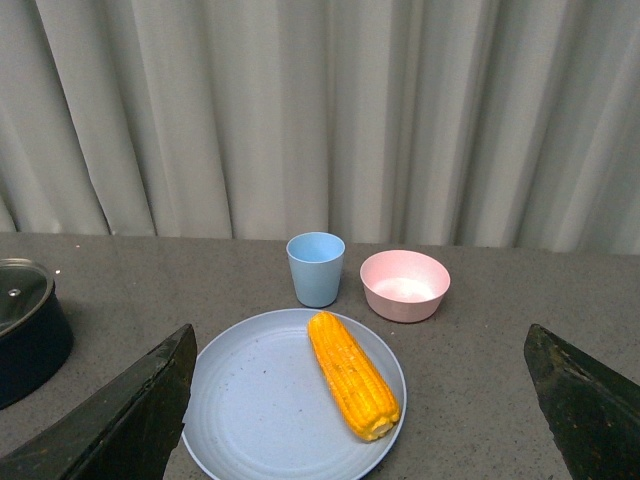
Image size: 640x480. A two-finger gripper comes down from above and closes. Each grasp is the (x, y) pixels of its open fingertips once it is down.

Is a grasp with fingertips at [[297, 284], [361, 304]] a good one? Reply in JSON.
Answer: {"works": false, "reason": "slips"}

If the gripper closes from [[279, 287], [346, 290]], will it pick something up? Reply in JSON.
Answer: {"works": false, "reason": "slips"}

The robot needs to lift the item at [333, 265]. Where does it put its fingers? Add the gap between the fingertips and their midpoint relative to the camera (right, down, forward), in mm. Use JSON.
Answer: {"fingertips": [[282, 276], [350, 276]], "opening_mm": 89, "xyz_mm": [-6, 41, 519]}

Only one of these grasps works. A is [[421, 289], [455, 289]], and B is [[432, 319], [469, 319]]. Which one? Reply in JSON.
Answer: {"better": "A", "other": "finger_hits_object"}

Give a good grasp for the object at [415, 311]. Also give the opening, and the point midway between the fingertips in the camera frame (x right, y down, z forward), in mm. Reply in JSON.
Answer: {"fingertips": [[418, 290], [460, 292]], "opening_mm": 57, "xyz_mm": [163, 64, 548]}

